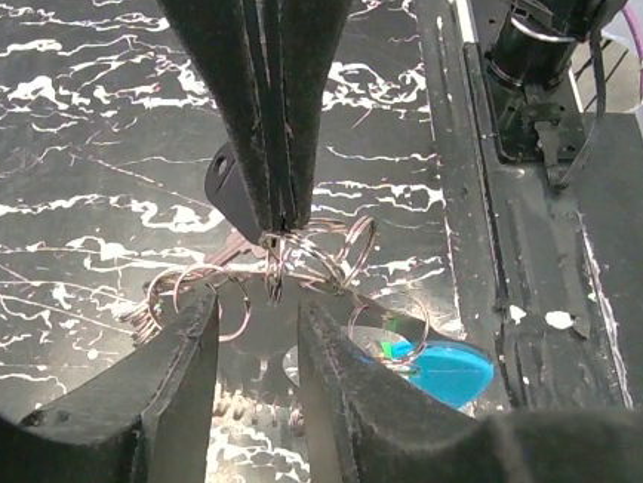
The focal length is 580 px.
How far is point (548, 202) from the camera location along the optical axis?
0.465 meters

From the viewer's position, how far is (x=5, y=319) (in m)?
0.401

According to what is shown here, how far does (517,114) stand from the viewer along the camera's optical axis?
49.2 cm

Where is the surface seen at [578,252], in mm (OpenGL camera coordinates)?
(188, -8, -446)

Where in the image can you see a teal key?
(448, 368)

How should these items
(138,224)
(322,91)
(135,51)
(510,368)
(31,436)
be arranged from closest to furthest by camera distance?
1. (31,436)
2. (322,91)
3. (510,368)
4. (138,224)
5. (135,51)

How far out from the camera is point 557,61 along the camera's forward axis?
0.483 m

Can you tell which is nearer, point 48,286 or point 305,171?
point 305,171

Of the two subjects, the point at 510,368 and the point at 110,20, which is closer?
the point at 510,368

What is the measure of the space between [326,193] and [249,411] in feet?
0.580

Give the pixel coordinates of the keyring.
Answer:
[314, 251]

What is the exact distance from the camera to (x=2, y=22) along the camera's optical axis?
21.10 inches

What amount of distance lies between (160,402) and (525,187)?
0.438 meters

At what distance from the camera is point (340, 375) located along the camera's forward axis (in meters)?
0.092

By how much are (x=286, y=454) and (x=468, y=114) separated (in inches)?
12.47

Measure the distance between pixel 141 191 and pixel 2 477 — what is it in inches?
17.37

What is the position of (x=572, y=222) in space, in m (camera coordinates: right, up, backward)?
(0.189, 0.014, -0.457)

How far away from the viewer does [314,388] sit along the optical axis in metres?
0.105

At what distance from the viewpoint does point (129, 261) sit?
1.396ft
